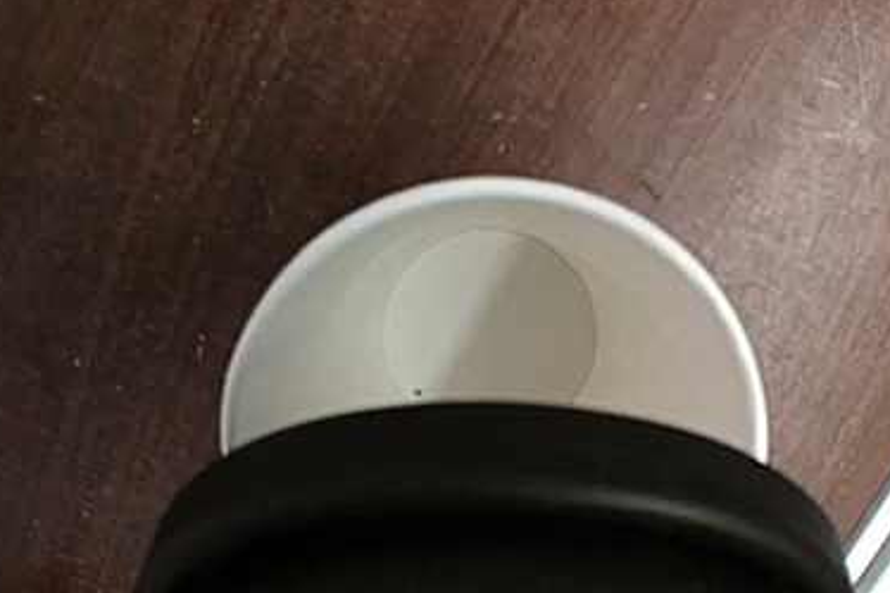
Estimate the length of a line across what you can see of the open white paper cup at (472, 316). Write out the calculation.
Actual span ~ 7.3 cm
Edge pixels: (252, 314), (740, 320)
Apparent span = sqrt((740 - 252)**2 + (320 - 314)**2) = 488 px
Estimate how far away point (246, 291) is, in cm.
22.8
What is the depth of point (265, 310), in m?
0.12
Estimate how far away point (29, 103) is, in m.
0.21
